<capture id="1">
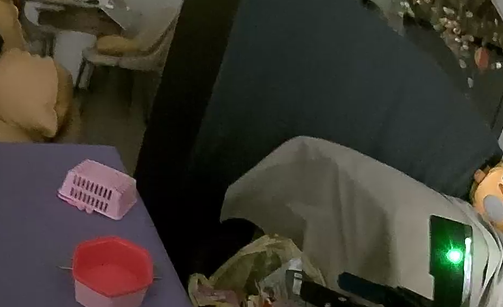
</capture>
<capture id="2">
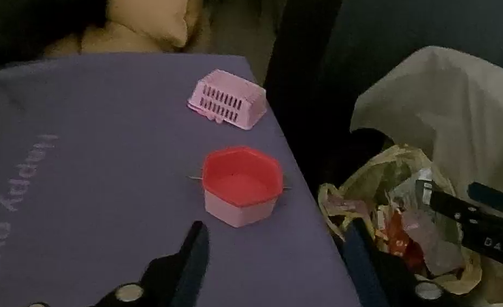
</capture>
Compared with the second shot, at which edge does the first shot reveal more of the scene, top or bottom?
top
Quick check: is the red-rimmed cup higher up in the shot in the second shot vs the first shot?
yes
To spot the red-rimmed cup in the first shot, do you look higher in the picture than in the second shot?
no
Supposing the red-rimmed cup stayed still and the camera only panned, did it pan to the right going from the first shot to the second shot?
no
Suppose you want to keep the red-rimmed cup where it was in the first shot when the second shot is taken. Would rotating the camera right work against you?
no
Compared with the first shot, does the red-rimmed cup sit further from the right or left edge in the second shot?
left
